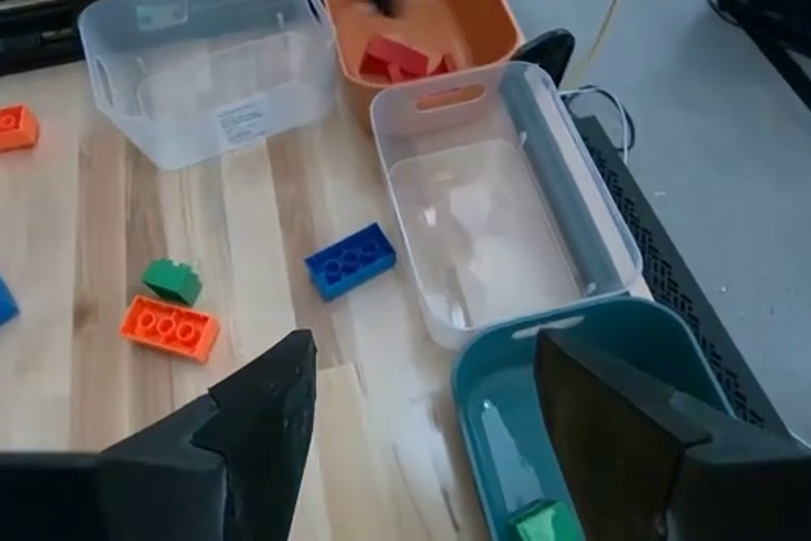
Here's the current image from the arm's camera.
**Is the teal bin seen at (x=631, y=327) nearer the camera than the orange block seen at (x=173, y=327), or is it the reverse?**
The teal bin.

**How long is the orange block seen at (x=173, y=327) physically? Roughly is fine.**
7 centimeters.

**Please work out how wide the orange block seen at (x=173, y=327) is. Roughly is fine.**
3 centimeters.

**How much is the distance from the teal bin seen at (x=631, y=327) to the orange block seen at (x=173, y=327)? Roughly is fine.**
32 centimeters.

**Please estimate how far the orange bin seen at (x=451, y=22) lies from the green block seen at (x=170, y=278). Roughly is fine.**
37 centimeters.

